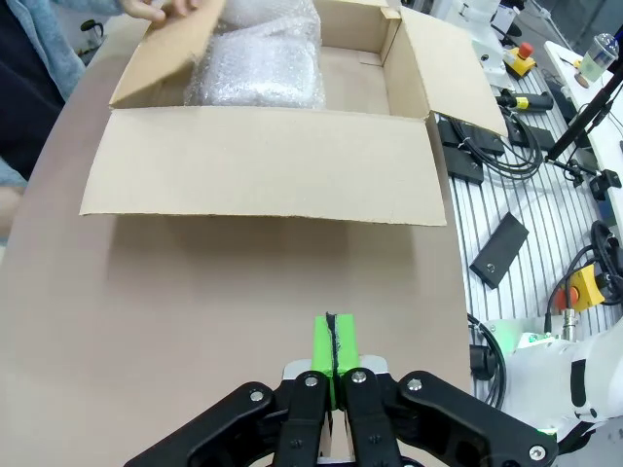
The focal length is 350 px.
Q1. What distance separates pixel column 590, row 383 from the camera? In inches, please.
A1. About 11.2 inches.

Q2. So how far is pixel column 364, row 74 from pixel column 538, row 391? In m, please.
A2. About 0.538 meters, straight-line.

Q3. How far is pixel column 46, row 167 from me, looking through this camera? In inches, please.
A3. Somewhere near 15.9 inches.

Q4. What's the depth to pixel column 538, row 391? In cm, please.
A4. About 37.6 centimeters from the camera.

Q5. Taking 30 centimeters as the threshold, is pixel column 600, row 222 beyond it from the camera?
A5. Yep.

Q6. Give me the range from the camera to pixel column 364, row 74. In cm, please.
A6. 51.5 centimeters or so.

